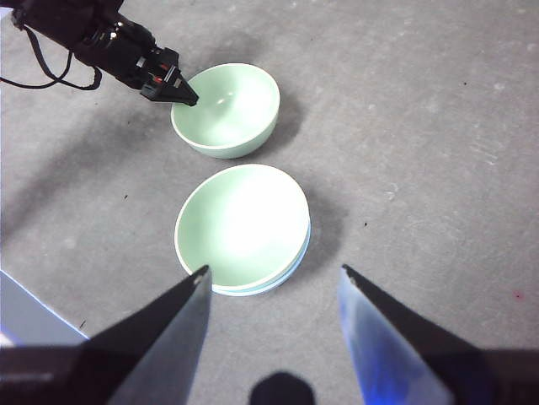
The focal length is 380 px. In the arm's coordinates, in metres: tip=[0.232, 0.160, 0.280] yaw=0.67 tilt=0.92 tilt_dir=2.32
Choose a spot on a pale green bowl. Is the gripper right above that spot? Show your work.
Pale green bowl: at (232, 118)
Spot straight below the gripper: (302, 375)
Error right in the image ≈ -0.084 m
Error up in the image ≈ 0.313 m
Image right, in the arm's axes = (cos(yaw), sin(yaw)) = (cos(0.67), sin(0.67)) = (0.784, 0.621)
Image up, in the arm's axes = (-sin(yaw), cos(yaw)) = (-0.621, 0.784)
Move = error right · image right + error up · image up = -0.084 · (0.784, 0.621) + 0.313 · (-0.621, 0.784) = (-0.260, 0.193) m
Target = tip + move = (0.232, 0.160) + (-0.260, 0.193) = (-0.028, 0.353) m
Distance to move = √((-0.260)² + 0.193²) = 0.324 m
Lined up (within 0.02 m)? 0.324 ≥ 0.02, so no
